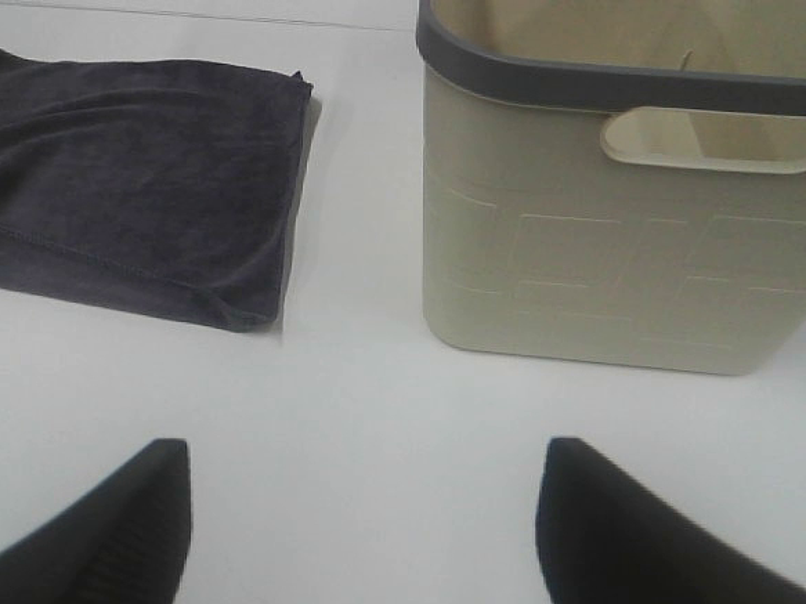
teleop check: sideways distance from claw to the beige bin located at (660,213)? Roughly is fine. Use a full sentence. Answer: To be in line with the beige bin located at (660,213), the fingertips should slide 141 millimetres right.
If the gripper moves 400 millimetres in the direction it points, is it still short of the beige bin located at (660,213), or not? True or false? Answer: False
